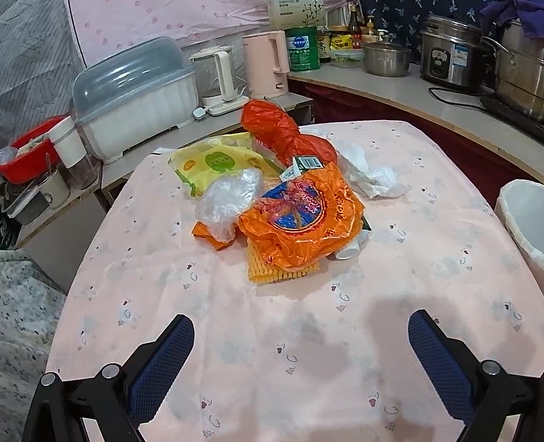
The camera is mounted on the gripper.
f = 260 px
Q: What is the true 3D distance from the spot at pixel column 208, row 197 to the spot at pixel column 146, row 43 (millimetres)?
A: 722 millimetres
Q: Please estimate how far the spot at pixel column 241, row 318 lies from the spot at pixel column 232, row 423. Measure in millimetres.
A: Around 108 millimetres, point to point.
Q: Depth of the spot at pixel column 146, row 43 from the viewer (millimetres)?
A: Estimated at 621 millimetres.
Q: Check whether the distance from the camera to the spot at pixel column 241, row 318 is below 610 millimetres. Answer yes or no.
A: Yes
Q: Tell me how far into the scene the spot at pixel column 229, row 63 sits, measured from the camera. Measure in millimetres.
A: I'd estimate 695 millimetres.
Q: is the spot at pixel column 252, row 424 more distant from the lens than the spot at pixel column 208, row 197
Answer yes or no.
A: No
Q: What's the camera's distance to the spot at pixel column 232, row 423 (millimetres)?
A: I'd say 177 millimetres.
